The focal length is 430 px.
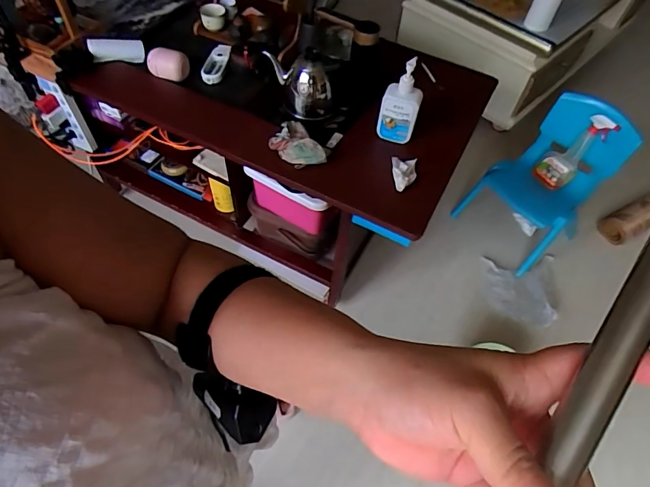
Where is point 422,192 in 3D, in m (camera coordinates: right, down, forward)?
(0.254, -0.134, 1.108)

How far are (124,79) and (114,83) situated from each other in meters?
0.031

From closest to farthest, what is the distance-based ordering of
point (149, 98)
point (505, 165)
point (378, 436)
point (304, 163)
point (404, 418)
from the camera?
point (404, 418), point (378, 436), point (304, 163), point (149, 98), point (505, 165)

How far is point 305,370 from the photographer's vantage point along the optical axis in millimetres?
221

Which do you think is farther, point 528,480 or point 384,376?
point 384,376

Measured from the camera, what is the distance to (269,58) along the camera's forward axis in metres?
1.123

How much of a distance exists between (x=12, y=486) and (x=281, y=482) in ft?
4.085

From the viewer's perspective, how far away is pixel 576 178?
1.620m

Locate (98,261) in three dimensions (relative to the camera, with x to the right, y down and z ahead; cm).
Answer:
(-12.4, 1.0, 23.3)

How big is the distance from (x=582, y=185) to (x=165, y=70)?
1506mm

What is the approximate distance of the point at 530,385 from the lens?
18.8cm

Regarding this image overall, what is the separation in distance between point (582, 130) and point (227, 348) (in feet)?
5.502

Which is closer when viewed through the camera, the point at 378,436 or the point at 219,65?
the point at 378,436

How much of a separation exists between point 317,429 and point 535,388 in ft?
3.997

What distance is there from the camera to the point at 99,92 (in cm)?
114.4

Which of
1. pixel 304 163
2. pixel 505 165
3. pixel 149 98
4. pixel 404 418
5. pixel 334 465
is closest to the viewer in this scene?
pixel 404 418

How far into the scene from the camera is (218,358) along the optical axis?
10.55 inches

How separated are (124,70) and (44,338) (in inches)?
48.36

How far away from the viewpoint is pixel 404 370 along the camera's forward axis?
18.9 centimetres

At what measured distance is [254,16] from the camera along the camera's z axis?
52.15 inches

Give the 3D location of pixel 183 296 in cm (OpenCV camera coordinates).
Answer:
(-9.2, 3.5, 27.9)

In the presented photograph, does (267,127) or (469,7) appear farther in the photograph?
(469,7)

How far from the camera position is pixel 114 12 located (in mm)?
1413
